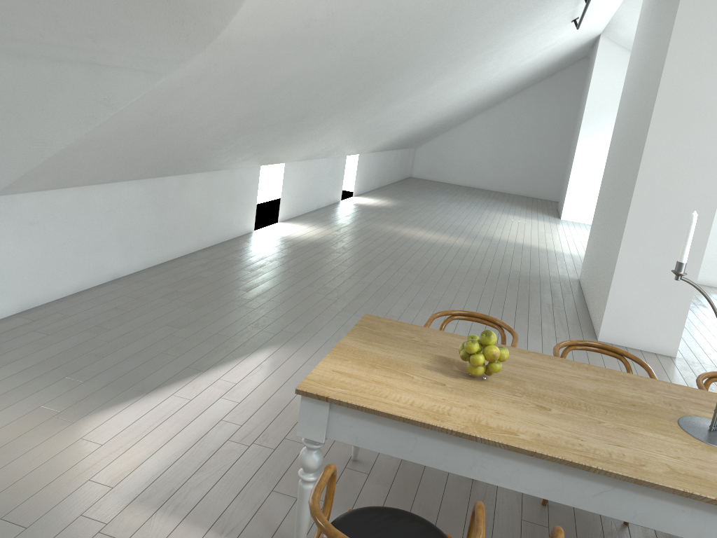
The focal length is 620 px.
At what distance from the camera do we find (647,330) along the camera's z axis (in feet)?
19.2

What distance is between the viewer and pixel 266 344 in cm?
474

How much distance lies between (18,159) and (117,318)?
1391 millimetres

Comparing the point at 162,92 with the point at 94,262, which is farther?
the point at 94,262

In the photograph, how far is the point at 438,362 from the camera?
2.75 metres

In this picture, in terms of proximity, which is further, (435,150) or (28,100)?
(435,150)

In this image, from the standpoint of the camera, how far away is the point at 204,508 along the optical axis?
280cm

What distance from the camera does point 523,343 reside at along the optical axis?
18.3 feet

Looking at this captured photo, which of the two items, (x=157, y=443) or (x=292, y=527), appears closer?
(x=292, y=527)

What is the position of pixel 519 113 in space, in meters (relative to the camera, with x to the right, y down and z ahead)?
(4.70, -4.01, 18.15)

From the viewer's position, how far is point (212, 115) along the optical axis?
494 cm

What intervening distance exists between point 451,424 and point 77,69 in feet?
10.4

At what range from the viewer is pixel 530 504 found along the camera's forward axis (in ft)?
10.5

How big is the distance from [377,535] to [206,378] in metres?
2.26

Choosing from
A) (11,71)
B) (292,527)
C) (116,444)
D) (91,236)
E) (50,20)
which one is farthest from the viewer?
(91,236)

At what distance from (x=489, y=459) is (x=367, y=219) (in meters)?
8.63

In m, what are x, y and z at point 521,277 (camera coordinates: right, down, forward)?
(2.15, 0.35, 8.14)

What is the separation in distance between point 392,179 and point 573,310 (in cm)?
1035

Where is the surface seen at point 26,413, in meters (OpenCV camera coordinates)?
(-1.79, 0.88, 3.34)

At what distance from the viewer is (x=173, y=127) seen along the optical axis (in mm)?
4733

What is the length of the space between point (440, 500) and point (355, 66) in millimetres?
3906

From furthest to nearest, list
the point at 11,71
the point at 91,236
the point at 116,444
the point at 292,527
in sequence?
the point at 91,236, the point at 11,71, the point at 116,444, the point at 292,527

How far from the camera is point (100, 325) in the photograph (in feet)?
15.2
